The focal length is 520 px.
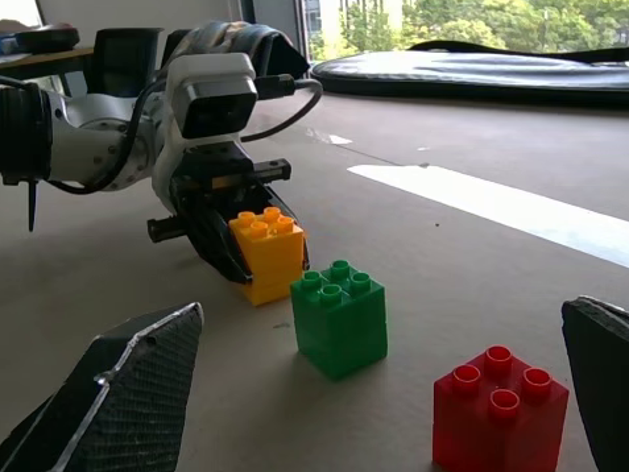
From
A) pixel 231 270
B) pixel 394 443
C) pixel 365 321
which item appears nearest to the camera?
pixel 394 443

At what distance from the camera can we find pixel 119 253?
0.362 m

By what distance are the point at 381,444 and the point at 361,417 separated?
1.7 cm

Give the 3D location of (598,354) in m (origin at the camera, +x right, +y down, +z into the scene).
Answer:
(0.047, 0.020, 0.083)

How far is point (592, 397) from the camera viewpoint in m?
0.085

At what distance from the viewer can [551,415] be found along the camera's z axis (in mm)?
159

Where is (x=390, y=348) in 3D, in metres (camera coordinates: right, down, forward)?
(0.036, 0.054, 0.246)

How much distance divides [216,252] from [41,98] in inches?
6.43

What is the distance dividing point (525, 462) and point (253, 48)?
3.454 feet

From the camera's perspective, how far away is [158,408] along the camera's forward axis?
8.0 cm

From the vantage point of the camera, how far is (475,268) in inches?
11.79

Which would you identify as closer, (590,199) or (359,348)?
(359,348)

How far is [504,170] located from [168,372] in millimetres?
411

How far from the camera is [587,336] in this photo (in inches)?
3.43

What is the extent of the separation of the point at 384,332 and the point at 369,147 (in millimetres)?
330

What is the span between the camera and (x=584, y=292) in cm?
26.2

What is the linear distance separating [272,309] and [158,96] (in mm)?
181

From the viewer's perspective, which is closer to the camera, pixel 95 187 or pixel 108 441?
pixel 108 441

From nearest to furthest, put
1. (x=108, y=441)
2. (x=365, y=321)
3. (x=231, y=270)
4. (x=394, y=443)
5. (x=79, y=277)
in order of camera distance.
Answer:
(x=108, y=441) → (x=394, y=443) → (x=365, y=321) → (x=231, y=270) → (x=79, y=277)

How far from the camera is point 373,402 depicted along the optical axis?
215 mm

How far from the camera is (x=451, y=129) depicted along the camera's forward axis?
574 mm

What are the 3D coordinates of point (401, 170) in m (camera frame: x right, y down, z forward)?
(0.077, -0.058, 0.464)

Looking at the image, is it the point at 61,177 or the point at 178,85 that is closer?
the point at 178,85
